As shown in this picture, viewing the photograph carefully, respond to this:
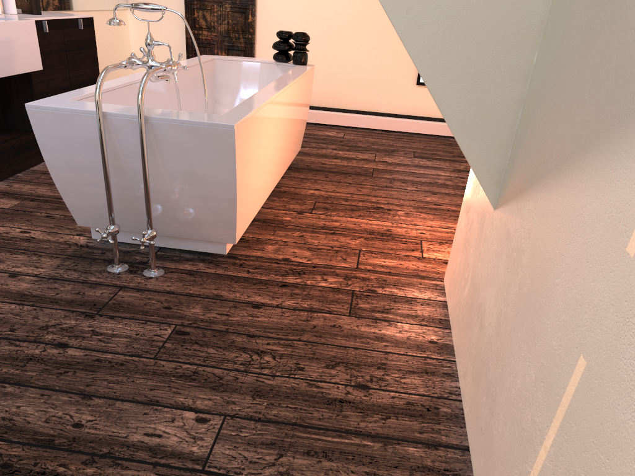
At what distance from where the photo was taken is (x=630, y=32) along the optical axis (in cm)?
89

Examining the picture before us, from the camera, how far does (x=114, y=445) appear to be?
146 centimetres

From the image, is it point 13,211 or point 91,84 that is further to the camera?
point 91,84

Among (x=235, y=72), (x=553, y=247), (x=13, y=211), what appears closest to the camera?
(x=553, y=247)

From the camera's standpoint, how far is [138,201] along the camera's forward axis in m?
2.29

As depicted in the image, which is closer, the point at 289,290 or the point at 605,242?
the point at 605,242

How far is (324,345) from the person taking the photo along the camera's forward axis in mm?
1929

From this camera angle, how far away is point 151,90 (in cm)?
291

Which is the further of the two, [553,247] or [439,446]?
[439,446]

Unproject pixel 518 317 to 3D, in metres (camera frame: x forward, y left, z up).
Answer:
(1.25, -0.46, -0.13)

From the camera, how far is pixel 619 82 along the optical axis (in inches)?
35.2

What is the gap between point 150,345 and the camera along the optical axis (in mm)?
1856

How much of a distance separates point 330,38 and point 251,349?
12.9 ft

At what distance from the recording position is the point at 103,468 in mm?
1391

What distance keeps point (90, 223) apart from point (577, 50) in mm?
2043

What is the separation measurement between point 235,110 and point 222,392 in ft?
3.73

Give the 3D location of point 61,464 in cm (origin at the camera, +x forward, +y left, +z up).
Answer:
(139, 65, -52)

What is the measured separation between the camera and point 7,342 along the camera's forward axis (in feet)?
5.95

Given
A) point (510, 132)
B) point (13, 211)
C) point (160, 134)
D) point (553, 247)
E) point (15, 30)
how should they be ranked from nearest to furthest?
point (553, 247) < point (510, 132) < point (160, 134) < point (13, 211) < point (15, 30)

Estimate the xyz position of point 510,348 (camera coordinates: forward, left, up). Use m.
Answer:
(1.28, -0.45, -0.21)

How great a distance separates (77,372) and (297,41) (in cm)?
276

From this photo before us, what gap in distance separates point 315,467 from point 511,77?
116cm

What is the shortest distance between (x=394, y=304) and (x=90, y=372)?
115cm
